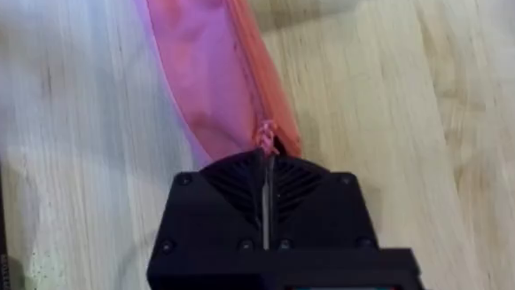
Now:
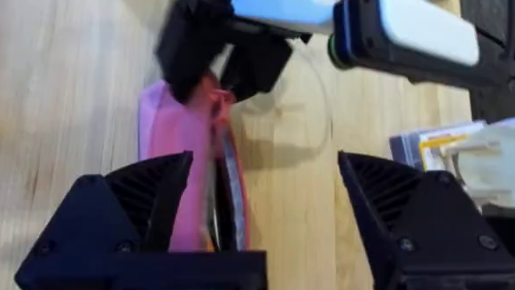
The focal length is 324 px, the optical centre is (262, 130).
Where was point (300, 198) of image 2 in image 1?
[369, 49]
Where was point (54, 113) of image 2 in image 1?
[50, 4]
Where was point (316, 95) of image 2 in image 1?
out of view
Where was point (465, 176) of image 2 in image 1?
out of view
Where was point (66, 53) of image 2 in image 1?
out of view
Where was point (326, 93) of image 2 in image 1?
out of view
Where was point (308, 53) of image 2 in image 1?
out of view
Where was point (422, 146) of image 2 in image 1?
out of view
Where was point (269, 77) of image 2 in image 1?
out of view
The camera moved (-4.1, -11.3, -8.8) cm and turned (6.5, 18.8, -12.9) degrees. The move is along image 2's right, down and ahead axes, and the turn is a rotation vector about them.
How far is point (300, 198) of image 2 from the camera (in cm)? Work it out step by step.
Match in image 1: (369, 49)
Lens distortion: small
Corrected for the turn = (369, 49) rotated by (-6.5, -18.8, 12.9) degrees = (269, 103)
Shift in y = 103 − 198 = -95 px
Pixels from centre = 103 − 130 = -27 px
Depth = (focal length × move down − pixels from centre × move ahead) / shift = (324 × (-11.3) − (-27) × (-8.8)) / (-95) = (-3661.2 − 237.6) / (-95) = -3898.8 / (-95) = 41.0 cm
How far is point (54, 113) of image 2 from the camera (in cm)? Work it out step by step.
Match in image 1: (50, 4)
Lens distortion: small
Corrected for the turn = (50, 4) rotated by (-6.5, -18.8, 12.9) degrees = (-86, -56)
Shift in y = -56 − 113 = -169 px
Pixels from centre = -56 − 130 = -186 px
Depth = (focal length × move down − pixels from centre × move ahead) / shift = (324 × (-11.3) − (-186) × (-8.8)) / (-169) = (-3661.2 − 1636.8) / (-169) = -5298 / (-169) = 31.3 cm
